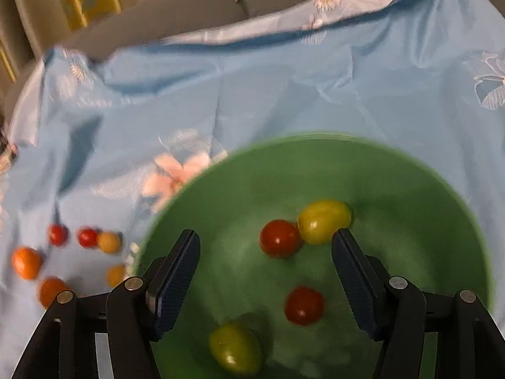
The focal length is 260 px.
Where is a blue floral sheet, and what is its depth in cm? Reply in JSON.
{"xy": [424, 70], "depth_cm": 38.3}
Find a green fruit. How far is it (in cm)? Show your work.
Pixel: (321, 218)
Opposite edges: (301, 237), (344, 203)
Apparent size = sqrt((344 - 301)^2 + (237 - 203)^2) = 55 px
Real size ≈ 4.2 cm
Depth = focal length * real size / apparent size = 260 * 4.2 / 55 = 19.9 cm
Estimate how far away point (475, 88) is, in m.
0.306
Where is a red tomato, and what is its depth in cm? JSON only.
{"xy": [305, 306], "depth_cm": 14.8}
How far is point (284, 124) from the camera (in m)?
0.310
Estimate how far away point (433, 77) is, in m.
0.367
